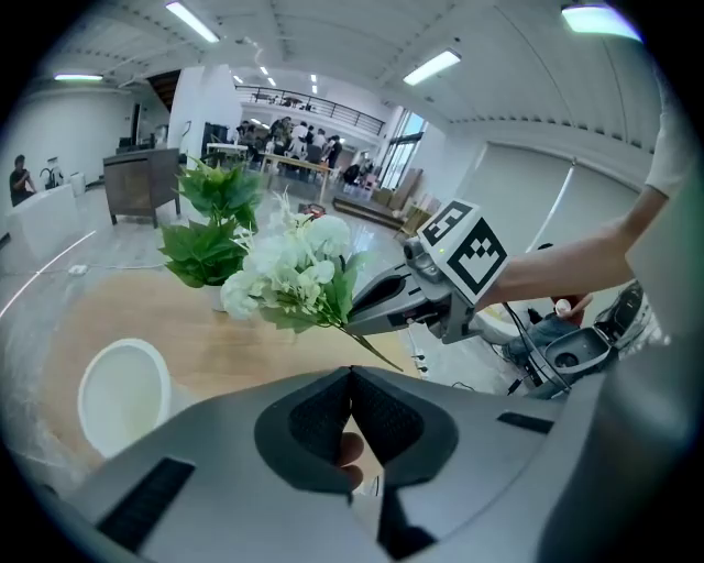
Along the viewing direction, how far away is the surface at (375, 203) in metres? A rough figure will do. Reply in plain English.
Answer:
The camera is separated from the surface at (375, 203) by 4.1 m.
Along the viewing direction, how far away is the surface at (466, 162) in metres? A rough figure will do. Reply in plain English.
Answer:
The camera is separated from the surface at (466, 162) by 2.5 m.
Along the viewing direction, how far away is the surface at (447, 179) in metres? A rough figure will do. Reply in plain English.
Answer:
The camera is separated from the surface at (447, 179) by 2.9 m.
Along the viewing direction, how far away is the surface at (376, 224) in metres? A rough figure will do. Reply in plain English.
Answer:
The camera is separated from the surface at (376, 224) by 3.3 m.
Identify the one closer to the camera: the surface at (321, 245) or the surface at (223, 365). Reply in plain English.
Answer:
Of the surface at (321, 245) and the surface at (223, 365), the camera is closer to the surface at (321, 245).
